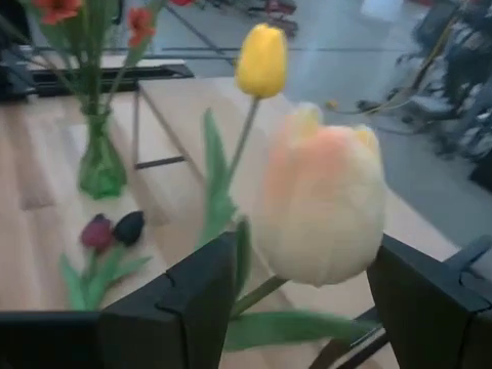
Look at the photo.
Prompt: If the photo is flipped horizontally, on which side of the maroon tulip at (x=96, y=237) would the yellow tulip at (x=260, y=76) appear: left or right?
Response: left

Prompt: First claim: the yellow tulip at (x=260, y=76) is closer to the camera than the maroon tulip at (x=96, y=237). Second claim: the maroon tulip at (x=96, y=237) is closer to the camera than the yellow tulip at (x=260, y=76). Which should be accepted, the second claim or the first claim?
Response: the first claim

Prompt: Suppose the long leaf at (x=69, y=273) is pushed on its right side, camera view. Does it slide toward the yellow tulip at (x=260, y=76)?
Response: no

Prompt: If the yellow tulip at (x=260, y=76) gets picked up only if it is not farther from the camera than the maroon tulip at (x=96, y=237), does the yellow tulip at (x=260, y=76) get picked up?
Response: yes

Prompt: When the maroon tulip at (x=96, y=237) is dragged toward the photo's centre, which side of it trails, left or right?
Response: left

